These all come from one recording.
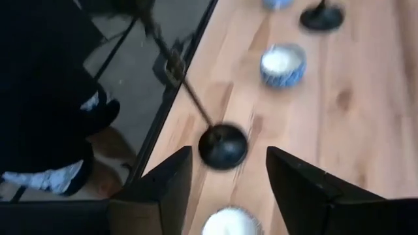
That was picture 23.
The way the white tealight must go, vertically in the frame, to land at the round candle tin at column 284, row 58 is up.
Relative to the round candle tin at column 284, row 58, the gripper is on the left.
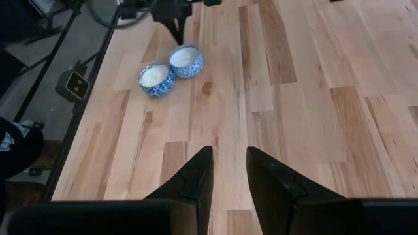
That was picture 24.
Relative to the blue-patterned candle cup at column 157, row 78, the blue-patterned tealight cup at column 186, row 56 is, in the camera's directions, 4.8cm right, 4.5cm up and 2.2cm forward.
